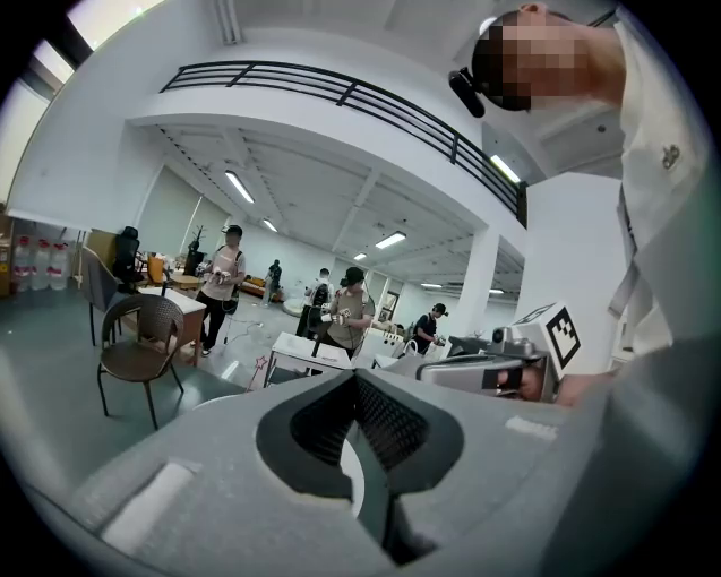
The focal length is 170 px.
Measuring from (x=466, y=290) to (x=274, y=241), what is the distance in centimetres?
551.5

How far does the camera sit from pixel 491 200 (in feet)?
5.702

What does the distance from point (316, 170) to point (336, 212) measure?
4.203 ft

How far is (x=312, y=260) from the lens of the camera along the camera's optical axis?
17.465ft

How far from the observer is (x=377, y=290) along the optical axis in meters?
5.044

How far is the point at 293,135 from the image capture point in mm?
1267

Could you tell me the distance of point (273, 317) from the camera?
4.361m

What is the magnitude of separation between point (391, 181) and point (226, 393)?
113.90 inches

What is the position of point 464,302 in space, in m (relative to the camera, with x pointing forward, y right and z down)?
(1.810, 1.209, 0.168)

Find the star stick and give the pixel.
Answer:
(260,363)

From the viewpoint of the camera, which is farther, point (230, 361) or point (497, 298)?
point (497, 298)

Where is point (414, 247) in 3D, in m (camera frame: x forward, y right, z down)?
(3.987, 1.325, -1.005)

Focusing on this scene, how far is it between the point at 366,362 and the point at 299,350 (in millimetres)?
2719

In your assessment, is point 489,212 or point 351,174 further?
point 351,174

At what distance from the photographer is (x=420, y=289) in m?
5.014

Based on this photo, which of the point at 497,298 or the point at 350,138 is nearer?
the point at 350,138

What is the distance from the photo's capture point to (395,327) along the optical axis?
495.4 cm

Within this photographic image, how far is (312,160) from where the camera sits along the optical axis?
197.8cm
